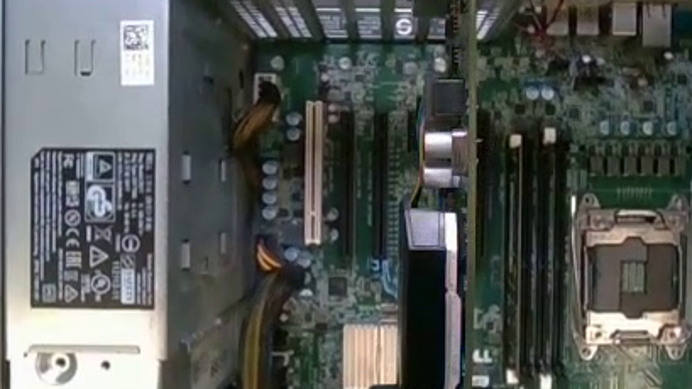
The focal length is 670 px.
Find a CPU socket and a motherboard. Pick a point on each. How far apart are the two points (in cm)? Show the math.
CPU socket: pixel (633, 266), depth ≈ 40.9 cm
Motherboard: pixel (626, 229), depth ≈ 40.8 cm
Gap across the image ≈ 2.3 cm
Depth gap = 40.9 − 40.8 = 0.1 cm
Straight-line distance = √(gap across the image² + depth gap²) = √(2.3² + 0.1²) = 2.3 cm
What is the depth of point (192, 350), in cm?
30.1
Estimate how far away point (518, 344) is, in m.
0.409
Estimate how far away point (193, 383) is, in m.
0.314
